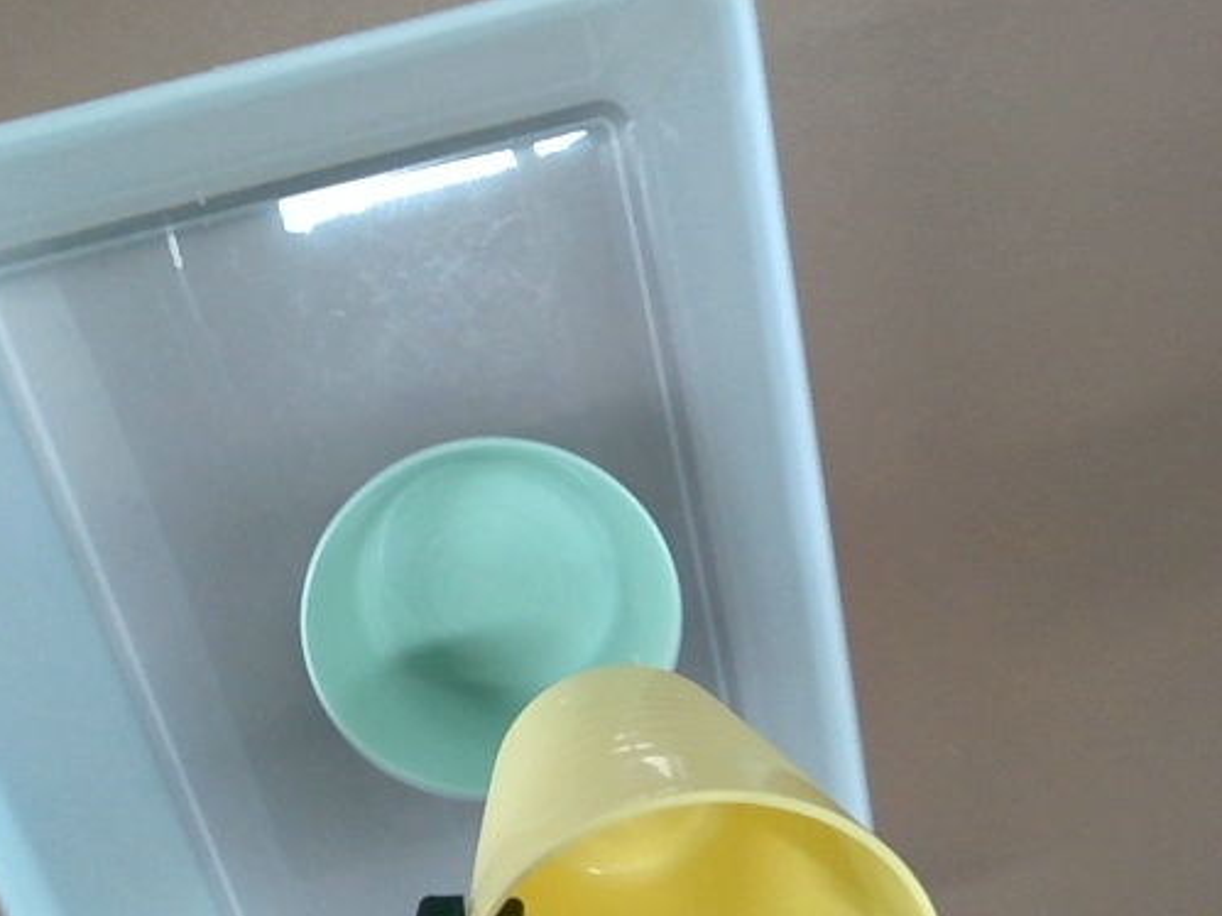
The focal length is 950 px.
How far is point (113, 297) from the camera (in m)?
0.307
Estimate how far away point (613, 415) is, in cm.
33.0
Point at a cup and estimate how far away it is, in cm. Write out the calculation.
Position in the image: (491, 569)
Opposite edges: (326, 707), (630, 496)
Apparent size = √((630 − 326)² + (707 − 496)²) = 370 px
Actual size ≈ 12.8 cm
Depth = focal length × actual size ÷ apparent size = 950 × 12.8 ÷ 370 = 32.9 cm
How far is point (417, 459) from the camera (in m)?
0.326
